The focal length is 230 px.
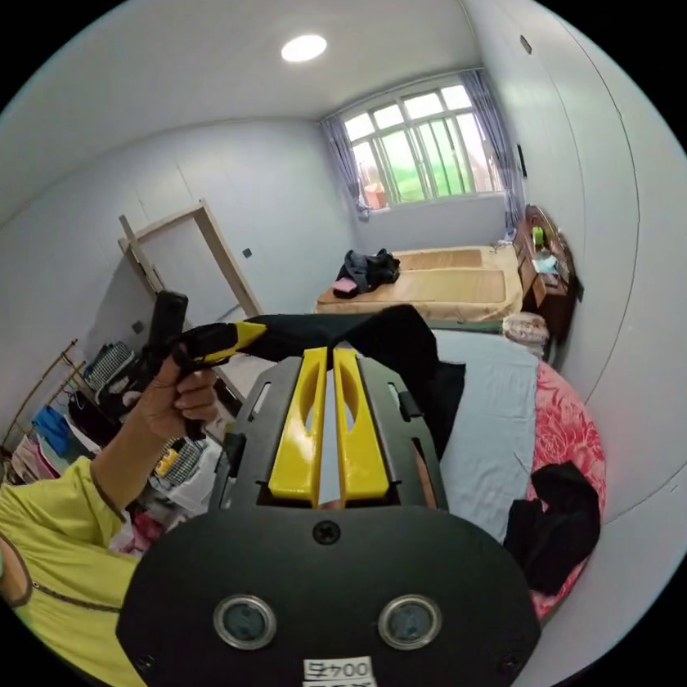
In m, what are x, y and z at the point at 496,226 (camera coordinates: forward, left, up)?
(2.927, -2.431, 1.895)

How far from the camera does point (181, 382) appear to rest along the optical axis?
219mm

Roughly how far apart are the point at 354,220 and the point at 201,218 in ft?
9.60

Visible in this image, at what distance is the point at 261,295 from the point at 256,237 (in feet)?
2.49

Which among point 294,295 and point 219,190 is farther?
point 294,295

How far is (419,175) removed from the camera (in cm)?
310.2

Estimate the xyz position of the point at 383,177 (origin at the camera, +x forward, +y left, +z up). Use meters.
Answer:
(3.389, -0.729, 2.889)

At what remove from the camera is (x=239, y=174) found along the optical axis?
7.292ft

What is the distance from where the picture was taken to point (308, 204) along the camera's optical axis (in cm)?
320.4

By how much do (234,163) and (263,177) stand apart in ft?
1.53

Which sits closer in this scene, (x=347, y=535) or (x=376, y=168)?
(x=347, y=535)

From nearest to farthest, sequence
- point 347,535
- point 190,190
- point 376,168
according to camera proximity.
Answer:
point 347,535
point 190,190
point 376,168

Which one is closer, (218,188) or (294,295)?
(218,188)

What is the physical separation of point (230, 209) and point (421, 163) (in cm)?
299.0

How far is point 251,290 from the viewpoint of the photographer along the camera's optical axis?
104.53 inches

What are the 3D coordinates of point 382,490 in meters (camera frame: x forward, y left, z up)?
(0.058, -0.012, -0.043)

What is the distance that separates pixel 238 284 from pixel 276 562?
2.90 m

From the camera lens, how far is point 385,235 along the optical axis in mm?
4012

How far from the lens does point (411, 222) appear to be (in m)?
3.63

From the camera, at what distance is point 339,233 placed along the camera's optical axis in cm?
384.5

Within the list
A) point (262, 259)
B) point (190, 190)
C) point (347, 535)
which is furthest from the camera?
point (262, 259)

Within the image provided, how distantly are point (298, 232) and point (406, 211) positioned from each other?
191.5 cm

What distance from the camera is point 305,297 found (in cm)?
340.8
